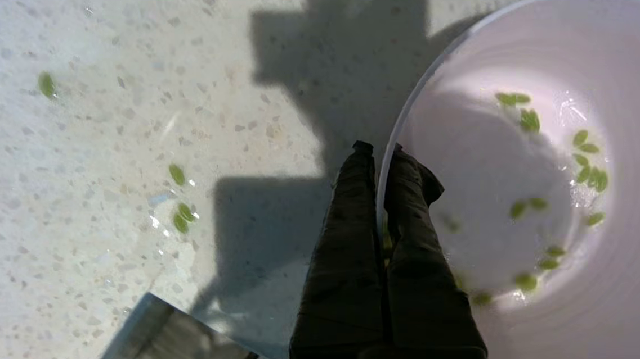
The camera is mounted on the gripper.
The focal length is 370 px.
depth of the surface at 65,201	5.6 inches
measured distance the surface at 75,30 to the surface at 428,145	5.6 inches
the surface at 75,30 distance to camera	5.4 inches
estimated depth of the surface at 428,145	6.2 inches
the surface at 291,43 distance to camera	5.6 inches
d(the surface at 38,31, the surface at 291,43)	3.5 inches
